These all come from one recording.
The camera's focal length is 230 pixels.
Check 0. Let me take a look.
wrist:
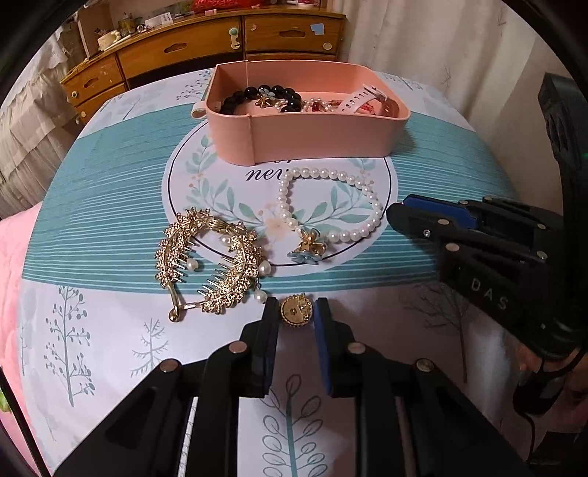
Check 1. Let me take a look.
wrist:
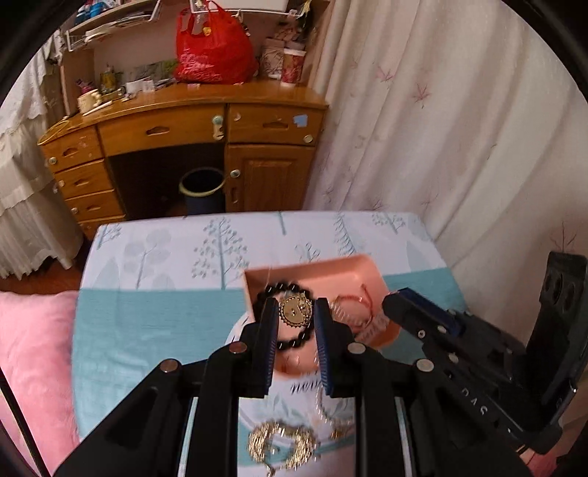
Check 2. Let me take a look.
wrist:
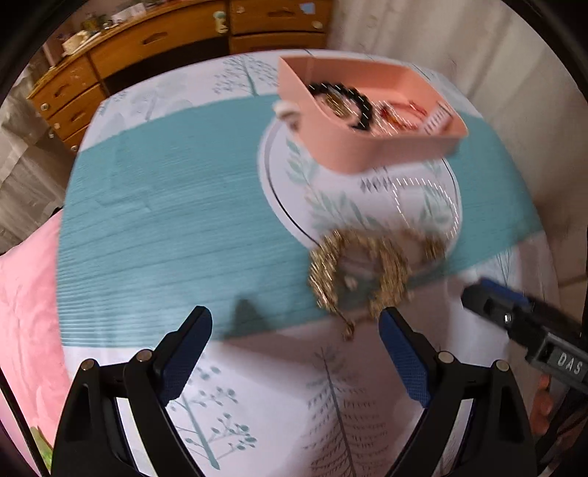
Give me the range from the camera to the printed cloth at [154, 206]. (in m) ~0.158 m
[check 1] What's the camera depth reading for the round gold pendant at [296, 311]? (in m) ~0.278 m
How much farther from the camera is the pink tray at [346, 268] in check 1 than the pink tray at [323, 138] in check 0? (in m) 0.161 m
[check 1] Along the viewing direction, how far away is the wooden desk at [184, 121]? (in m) ~0.602 m
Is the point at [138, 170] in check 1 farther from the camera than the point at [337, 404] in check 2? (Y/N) Y
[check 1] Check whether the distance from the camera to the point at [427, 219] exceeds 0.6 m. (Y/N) N
